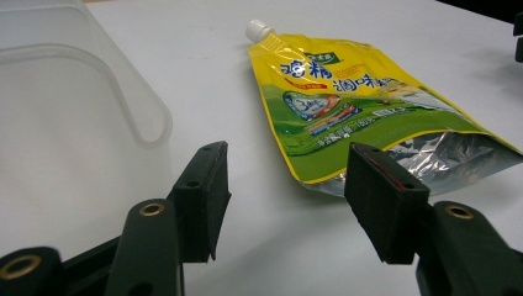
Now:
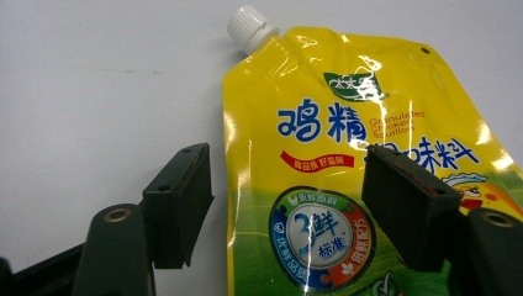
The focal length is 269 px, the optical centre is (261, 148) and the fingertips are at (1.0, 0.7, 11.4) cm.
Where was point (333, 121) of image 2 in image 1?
[312, 68]
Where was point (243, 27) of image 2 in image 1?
[254, 30]
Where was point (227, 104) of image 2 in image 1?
[251, 60]
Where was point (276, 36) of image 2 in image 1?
[274, 33]
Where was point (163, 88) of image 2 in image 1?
[211, 63]
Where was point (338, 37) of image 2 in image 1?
[310, 39]
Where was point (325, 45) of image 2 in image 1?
[302, 41]
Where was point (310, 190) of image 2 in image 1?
[303, 94]
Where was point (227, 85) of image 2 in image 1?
[249, 53]
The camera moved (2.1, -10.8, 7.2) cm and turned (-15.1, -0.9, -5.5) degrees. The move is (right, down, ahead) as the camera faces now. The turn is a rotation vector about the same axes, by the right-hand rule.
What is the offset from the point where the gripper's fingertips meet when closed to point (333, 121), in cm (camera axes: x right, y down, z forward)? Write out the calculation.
Match in image 1: (312, 68)
Lens distortion: small
Corrected for the turn = (312, 68) rotated by (15.1, 0.9, 5.5) degrees = (335, -12)
Shift in y = -12 - 121 = -133 px
Pixels from centre = -12 - 148 = -160 px
Depth = (focal length * move down - pixels from centre * move ahead) / shift = (269 * (-10.8) - (-160) * 7.2) / (-133) = (-2905.2 - (-1152)) / (-133) = -1753.2 / (-133) = 13.2 cm
Right of the camera = (x - centre x) * depth / focal length = (333 - 261) * 13.2 / 269 = 3.5 cm
Down from the camera = (y - centre y) * depth / focal length = (121 - 148) * 13.2 / 269 = -1.3 cm
Offset = (right, down, depth) - fingertips = (3.5, -1.3, 13.2) - (1.0, 0.7, 11.4) = (2.5, -2.0, 1.8) cm
Between the fingers? no
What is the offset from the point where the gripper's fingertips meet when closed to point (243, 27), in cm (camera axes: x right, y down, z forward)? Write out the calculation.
Match in image 1: (254, 30)
Lens distortion: small
Corrected for the turn = (254, 30) rotated by (15.1, 0.9, 5.5) degrees = (275, -68)
Shift in y = -68 - 27 = -95 px
Pixels from centre = -68 - 148 = -216 px
Depth = (focal length * move down - pixels from centre * move ahead) / shift = (269 * (-10.8) - (-216) * 7.2) / (-95) = (-2905.2 - (-1555.2)) / (-95) = -1350 / (-95) = 14.2 cm
Right of the camera = (x - centre x) * depth / focal length = (243 - 261) * 14.2 / 269 = -1.0 cm
Down from the camera = (y - centre y) * depth / focal length = (27 - 148) * 14.2 / 269 = -6.4 cm
Offset = (right, down, depth) - fingertips = (-1.0, -6.4, 14.2) - (1.0, 0.7, 11.4) = (-2.0, -7.1, 2.8) cm
Between the fingers? no
